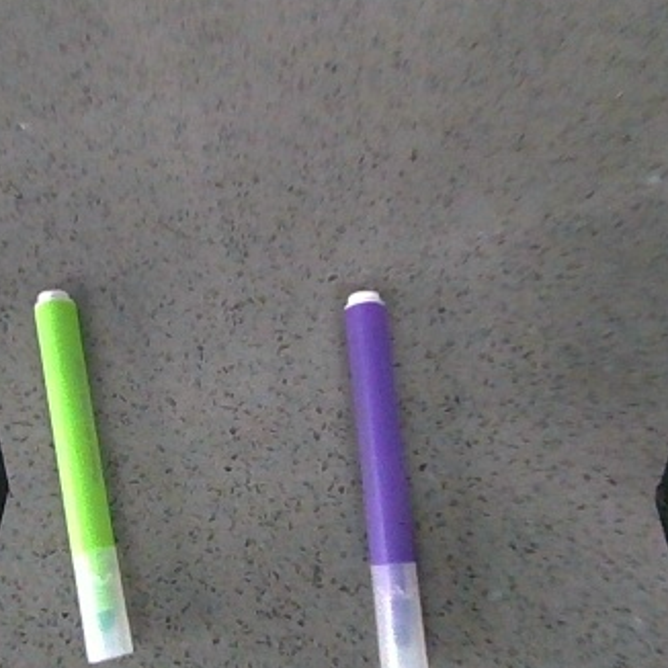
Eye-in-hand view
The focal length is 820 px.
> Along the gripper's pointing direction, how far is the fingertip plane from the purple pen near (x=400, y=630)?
10.3 centimetres
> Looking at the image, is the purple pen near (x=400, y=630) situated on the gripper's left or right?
right
